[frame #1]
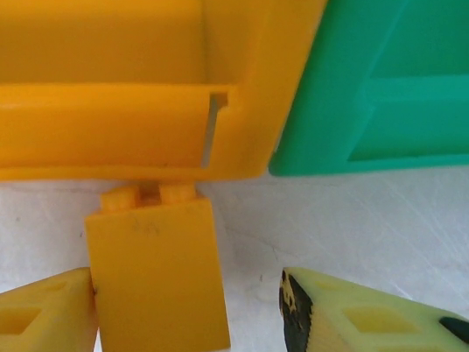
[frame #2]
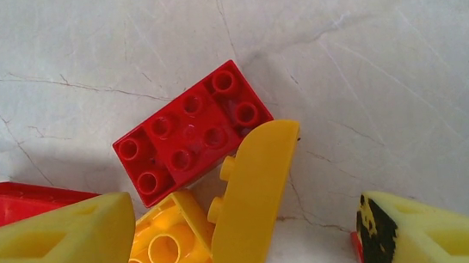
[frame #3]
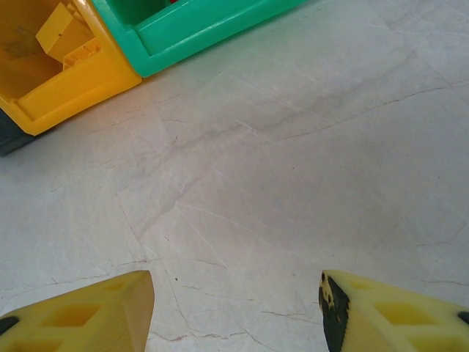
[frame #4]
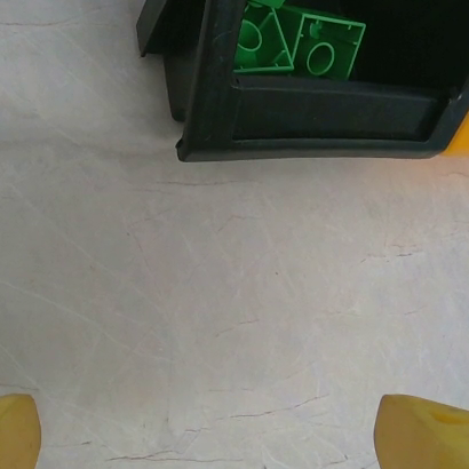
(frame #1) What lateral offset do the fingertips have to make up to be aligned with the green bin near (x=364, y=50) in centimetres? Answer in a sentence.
The left/right displacement of the green bin near (x=364, y=50) relative to the tool tip is 2.9 cm to the right.
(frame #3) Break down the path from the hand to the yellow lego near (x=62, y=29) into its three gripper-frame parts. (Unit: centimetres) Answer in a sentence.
Measured from the fingertips in the gripper frame, the yellow lego near (x=62, y=29) lies 14.2 cm to the left, 7.8 cm up and 19.7 cm forward.
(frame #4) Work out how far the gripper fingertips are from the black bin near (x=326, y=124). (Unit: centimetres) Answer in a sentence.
From the end effector fingertips to the black bin near (x=326, y=124) it is 11.4 cm.
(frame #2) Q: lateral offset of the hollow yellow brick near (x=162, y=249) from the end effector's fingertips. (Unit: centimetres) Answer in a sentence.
The left/right gap between the gripper fingers and the hollow yellow brick near (x=162, y=249) measures 3.2 cm to the left.
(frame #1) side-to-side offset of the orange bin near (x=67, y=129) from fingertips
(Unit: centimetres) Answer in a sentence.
The sideways correction needed to align the end effector with the orange bin near (x=67, y=129) is 2.6 cm to the left.
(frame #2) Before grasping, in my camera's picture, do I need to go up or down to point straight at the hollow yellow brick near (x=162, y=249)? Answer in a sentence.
Pointing the TCP at the hollow yellow brick near (x=162, y=249) means moving it in the image down.
